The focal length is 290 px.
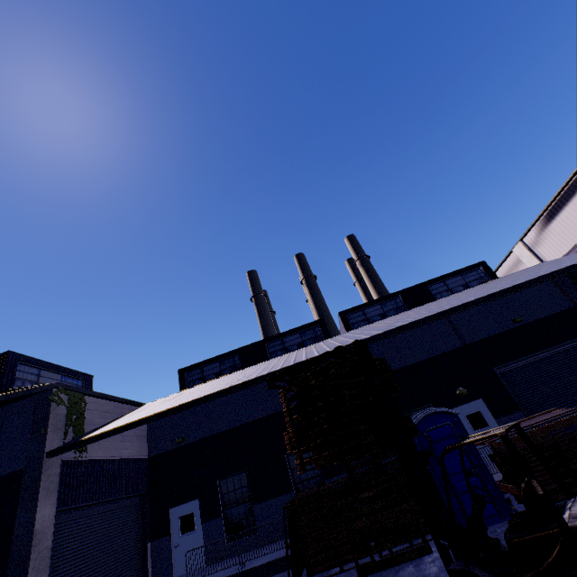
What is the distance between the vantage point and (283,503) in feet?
42.9

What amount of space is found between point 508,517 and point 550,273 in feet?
24.8

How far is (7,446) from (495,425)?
19.7m

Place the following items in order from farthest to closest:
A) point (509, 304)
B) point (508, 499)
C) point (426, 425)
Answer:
point (509, 304)
point (426, 425)
point (508, 499)

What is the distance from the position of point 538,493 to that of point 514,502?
7128mm

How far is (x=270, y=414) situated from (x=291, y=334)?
628cm

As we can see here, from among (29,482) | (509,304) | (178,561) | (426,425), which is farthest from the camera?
(509,304)

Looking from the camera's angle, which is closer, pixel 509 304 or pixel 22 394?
pixel 22 394

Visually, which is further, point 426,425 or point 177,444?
point 177,444

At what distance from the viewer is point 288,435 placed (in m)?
6.64

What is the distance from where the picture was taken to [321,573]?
27.5 feet

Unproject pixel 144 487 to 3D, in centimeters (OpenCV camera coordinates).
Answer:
(-703, 972, 1410)

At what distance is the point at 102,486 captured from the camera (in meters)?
11.8

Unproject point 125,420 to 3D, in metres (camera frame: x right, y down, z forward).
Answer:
(-6.30, 5.11, 11.17)

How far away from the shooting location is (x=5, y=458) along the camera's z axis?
10.2 meters

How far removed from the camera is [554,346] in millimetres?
14117

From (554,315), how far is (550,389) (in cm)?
390

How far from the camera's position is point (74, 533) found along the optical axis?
10.3 m

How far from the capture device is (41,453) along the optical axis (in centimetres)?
987

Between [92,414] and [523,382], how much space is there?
19935 mm

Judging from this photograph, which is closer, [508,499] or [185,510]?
[508,499]

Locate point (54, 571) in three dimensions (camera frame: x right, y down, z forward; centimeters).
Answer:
(-749, 905, 924)

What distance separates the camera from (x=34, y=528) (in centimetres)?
877
